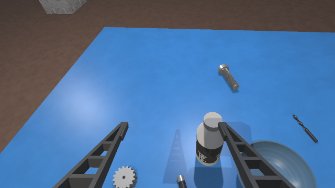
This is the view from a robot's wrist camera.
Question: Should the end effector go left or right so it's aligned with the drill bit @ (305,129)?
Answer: Right, no doubt.

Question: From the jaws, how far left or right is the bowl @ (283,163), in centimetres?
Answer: Close to 22.2 centimetres right.

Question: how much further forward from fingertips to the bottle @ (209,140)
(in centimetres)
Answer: About 13.3 centimetres.

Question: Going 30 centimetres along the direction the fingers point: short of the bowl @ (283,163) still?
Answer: Nope

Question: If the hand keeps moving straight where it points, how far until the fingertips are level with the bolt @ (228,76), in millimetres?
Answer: Looks like 376 millimetres.

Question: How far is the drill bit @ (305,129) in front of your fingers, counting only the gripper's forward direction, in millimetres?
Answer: About 232 millimetres along the axis.

